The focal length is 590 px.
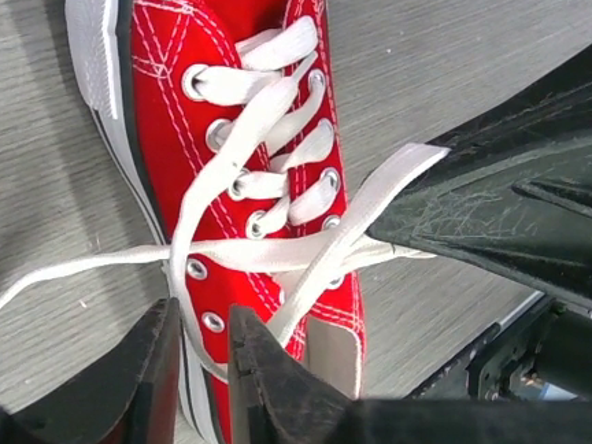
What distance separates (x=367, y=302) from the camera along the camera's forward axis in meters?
0.335

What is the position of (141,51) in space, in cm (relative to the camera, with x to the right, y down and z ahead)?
(-4.1, -4.5, 15.3)

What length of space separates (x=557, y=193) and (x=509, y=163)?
17mm

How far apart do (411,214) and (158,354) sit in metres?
0.072

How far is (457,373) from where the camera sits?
446 mm

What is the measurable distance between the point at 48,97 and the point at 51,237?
45 mm

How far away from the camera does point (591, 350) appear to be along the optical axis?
1.572 ft

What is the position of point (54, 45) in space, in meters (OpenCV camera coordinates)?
(-0.073, -0.053, 0.172)

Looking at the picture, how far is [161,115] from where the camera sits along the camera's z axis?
0.530 ft

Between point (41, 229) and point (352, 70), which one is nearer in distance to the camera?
point (41, 229)

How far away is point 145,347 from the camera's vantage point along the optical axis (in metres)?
0.107

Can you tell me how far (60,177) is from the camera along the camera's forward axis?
0.184 meters

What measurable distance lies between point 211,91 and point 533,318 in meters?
0.410

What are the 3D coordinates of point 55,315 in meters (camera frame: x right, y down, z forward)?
(-0.083, 0.033, 0.195)

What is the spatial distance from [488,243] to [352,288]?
0.197 ft

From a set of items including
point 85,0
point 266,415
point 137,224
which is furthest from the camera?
point 137,224

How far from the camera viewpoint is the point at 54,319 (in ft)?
0.642

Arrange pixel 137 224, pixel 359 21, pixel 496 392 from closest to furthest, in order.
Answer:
pixel 137 224
pixel 359 21
pixel 496 392

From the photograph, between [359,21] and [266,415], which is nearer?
[266,415]

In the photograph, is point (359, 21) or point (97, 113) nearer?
point (97, 113)

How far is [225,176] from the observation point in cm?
15.9

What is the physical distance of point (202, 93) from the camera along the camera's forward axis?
0.160 metres

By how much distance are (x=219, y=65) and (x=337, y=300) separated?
88mm
